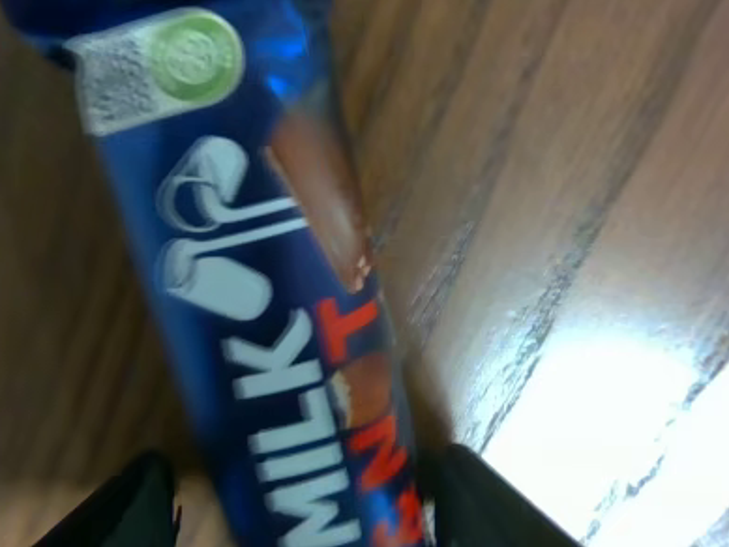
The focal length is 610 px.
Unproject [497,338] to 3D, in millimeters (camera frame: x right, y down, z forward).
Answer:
(19, 10, 94)

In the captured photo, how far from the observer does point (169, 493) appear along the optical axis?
0.090m

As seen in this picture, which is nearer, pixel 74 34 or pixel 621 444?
pixel 74 34

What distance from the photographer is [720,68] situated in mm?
85

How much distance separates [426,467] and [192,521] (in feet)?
0.132

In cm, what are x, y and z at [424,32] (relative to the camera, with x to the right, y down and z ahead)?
(0.8, -3.2, 8.2)

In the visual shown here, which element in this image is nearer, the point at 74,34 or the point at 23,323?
the point at 74,34

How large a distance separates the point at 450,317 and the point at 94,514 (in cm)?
5.5

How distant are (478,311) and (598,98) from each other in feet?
0.110

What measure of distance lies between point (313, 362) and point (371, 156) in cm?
3.1

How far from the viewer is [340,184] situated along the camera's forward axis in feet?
0.236

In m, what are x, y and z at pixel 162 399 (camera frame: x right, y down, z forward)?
(-0.032, 0.020, 0.094)

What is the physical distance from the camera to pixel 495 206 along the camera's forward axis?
0.088 metres

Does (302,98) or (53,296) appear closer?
(302,98)

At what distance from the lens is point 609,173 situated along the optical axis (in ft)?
0.288

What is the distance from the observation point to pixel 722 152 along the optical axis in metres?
0.088

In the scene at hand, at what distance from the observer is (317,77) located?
69 millimetres

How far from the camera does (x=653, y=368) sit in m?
0.096

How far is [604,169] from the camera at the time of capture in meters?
0.088

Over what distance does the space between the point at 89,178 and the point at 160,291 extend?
0.026m
